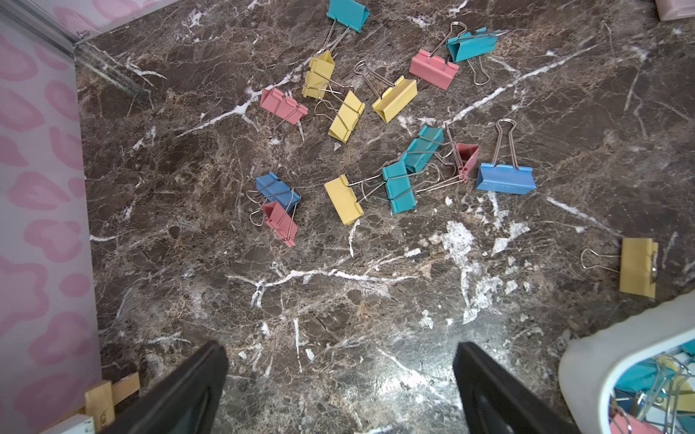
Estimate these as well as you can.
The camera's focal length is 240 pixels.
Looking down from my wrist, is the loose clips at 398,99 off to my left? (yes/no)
No
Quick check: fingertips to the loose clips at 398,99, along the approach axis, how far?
251 mm forward.
